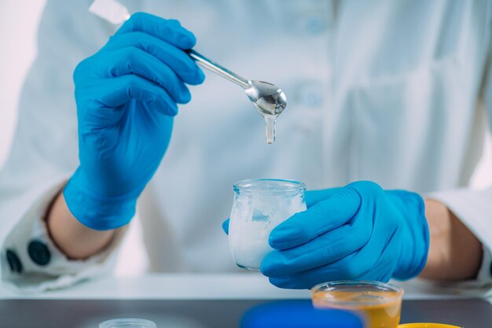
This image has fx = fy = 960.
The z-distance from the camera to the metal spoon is 776 millimeters.
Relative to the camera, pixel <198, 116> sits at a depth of 1014 millimeters.
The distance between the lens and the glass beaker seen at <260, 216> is 710 millimeters.
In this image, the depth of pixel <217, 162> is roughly 1021 millimeters.
